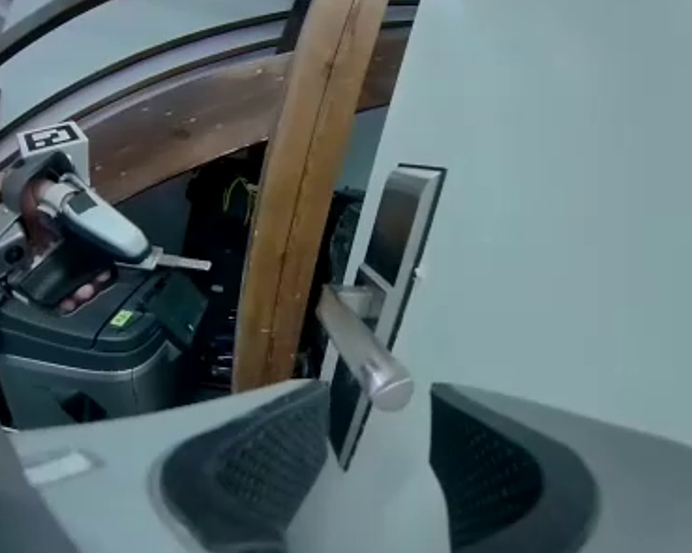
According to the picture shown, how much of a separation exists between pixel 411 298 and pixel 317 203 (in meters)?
0.438

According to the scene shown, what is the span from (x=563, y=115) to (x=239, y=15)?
7.117 feet

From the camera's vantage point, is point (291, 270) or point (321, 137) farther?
point (291, 270)

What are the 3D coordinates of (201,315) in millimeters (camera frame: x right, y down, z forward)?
(-444, 126, 840)

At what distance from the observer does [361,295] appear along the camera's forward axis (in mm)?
244

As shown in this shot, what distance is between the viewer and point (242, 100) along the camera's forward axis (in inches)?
22.84

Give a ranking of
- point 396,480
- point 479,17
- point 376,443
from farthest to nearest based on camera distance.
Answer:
1. point 376,443
2. point 396,480
3. point 479,17

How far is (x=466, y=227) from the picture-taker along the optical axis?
0.170 metres

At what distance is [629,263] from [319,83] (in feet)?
1.953

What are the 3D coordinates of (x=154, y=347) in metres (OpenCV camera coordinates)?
(-0.467, 0.181, 0.633)

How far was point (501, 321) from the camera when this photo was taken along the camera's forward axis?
0.460 feet

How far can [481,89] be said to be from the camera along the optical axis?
0.156m

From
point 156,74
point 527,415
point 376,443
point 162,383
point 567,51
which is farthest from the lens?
point 156,74

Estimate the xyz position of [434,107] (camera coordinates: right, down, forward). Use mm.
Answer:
(72, -141, 203)

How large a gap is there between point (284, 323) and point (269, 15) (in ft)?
6.521

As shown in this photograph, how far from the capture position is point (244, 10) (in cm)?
133.8

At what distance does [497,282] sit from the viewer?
0.473 feet

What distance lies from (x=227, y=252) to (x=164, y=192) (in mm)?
492

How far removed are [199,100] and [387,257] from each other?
620 mm

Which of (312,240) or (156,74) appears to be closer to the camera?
(312,240)

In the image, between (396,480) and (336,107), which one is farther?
(336,107)

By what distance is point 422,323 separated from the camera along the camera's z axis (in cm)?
20.3

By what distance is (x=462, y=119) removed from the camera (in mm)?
173
